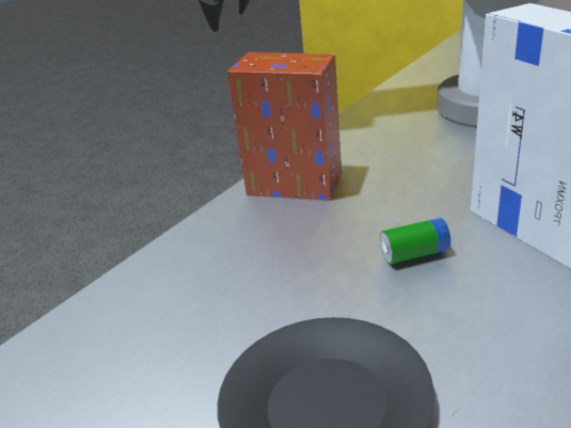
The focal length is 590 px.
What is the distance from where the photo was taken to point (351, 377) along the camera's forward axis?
44.5 centimetres

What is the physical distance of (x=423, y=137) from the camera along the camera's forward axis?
801 millimetres

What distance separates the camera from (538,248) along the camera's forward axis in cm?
55.7

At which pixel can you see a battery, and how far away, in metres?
(415,240), 0.549 metres

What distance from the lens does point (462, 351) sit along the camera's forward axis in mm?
458

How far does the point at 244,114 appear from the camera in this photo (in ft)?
2.139

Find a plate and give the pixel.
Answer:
[326,402]

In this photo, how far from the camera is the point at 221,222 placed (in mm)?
662

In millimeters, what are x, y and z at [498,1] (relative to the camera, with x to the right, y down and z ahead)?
(269, -269, 729)

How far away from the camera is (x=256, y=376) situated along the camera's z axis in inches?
17.68

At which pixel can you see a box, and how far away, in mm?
(287, 124), 643 mm

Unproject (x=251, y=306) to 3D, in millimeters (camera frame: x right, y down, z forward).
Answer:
(-30, 83, 535)

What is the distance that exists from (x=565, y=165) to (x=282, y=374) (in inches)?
11.76

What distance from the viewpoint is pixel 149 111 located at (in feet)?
8.797

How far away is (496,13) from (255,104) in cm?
26.0
